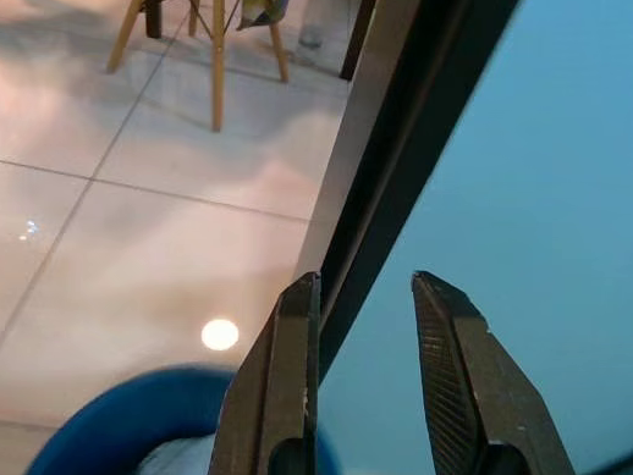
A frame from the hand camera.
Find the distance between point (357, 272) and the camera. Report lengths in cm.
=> The camera is 36.6 cm from point (357, 272).
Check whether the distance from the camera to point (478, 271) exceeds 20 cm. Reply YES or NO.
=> YES
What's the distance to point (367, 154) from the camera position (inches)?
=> Roughly 11.8 in.
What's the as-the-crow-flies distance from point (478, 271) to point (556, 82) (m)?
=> Best guess: 0.151 m.
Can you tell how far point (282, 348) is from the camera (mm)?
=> About 81 mm from the camera.
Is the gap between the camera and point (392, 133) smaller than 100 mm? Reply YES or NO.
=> NO
